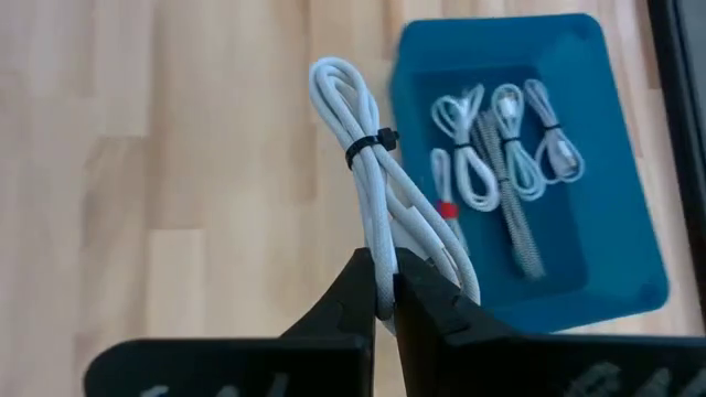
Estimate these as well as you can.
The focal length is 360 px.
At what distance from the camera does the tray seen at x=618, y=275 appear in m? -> 0.335 m, roughly.
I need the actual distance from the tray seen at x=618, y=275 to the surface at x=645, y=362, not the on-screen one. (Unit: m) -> That's roughly 0.380 m.
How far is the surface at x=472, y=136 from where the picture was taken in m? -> Maybe 0.340 m.
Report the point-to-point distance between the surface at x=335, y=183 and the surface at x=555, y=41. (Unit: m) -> Best guess: 0.249 m.
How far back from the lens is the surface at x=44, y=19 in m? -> Depth: 0.298 m.
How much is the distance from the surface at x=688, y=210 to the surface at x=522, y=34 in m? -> Close to 0.268 m.
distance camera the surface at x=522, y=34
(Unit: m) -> It's about 0.320 m away.
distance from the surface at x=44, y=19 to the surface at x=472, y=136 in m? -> My estimate is 0.389 m.
